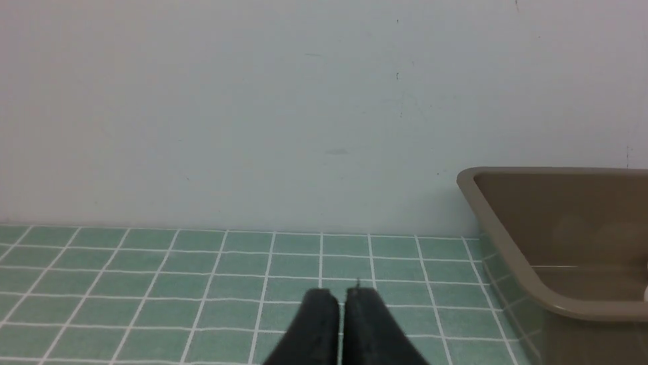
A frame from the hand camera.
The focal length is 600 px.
Q: Now determine: point [143, 328] or point [203, 199], which is farther from the camera?
(A) point [143, 328]
(B) point [203, 199]
A: (B) point [203, 199]
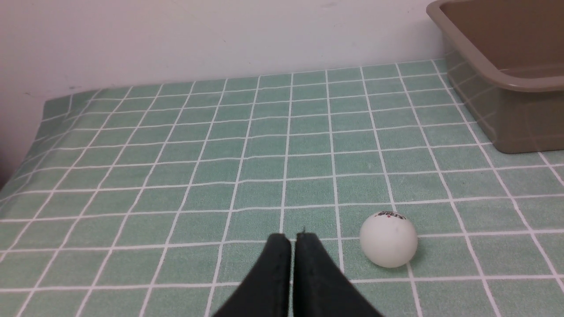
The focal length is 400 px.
Q: Now determine: point [166, 267] or point [534, 156], which is farther from the camera?
(A) point [534, 156]
(B) point [166, 267]
A: (A) point [534, 156]
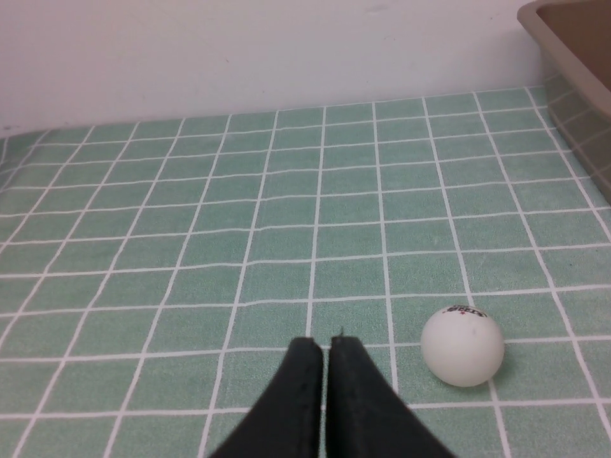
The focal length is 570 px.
Q: Now determine: point [271, 300] or point [103, 187], which is farther from the camera?
(A) point [271, 300]
(B) point [103, 187]
A: (B) point [103, 187]
